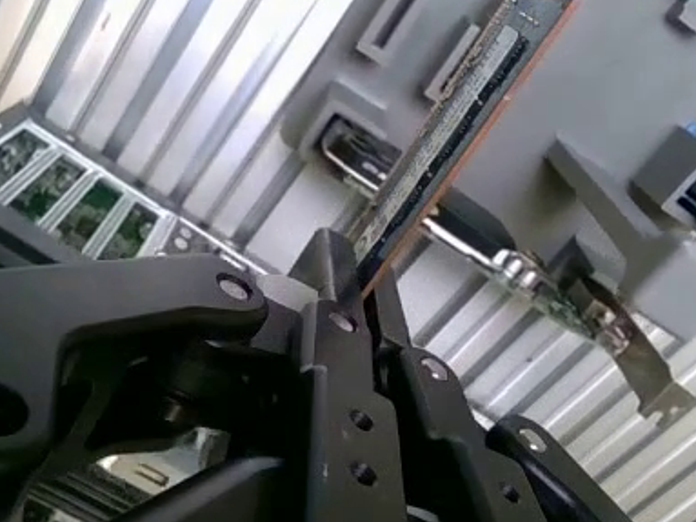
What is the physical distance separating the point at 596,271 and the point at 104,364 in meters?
0.297

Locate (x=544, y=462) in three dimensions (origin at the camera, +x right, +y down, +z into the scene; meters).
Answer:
(0.030, 0.031, 0.109)

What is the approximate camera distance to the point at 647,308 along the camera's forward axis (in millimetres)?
238

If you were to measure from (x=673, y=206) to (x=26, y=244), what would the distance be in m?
0.271

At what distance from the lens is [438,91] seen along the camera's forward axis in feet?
1.045

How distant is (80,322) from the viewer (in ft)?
0.269

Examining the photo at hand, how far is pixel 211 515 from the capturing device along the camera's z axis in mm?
73

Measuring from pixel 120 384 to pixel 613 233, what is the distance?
0.216 meters

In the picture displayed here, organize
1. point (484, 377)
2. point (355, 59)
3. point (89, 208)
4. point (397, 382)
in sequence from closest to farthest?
point (397, 382) → point (89, 208) → point (355, 59) → point (484, 377)

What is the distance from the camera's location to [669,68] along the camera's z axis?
0.339m

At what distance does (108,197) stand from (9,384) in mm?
275

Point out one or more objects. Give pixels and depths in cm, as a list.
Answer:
- ram (475, 82): 13.3 cm

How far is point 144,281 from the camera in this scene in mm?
97

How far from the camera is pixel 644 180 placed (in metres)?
0.352

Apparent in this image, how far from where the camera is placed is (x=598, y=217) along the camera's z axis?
284 millimetres

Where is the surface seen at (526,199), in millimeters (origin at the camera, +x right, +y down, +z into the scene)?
(88, -30, 364)

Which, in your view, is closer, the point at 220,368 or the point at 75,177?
the point at 220,368

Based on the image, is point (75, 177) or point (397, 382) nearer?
point (397, 382)
